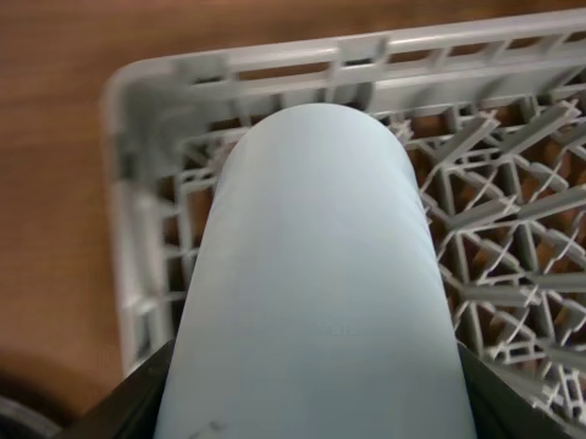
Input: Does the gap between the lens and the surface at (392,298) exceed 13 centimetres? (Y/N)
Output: N.
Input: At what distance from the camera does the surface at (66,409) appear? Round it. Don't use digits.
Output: Six centimetres.
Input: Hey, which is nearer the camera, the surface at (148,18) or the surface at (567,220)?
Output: The surface at (567,220).
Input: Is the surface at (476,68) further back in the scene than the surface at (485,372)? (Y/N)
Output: Y.
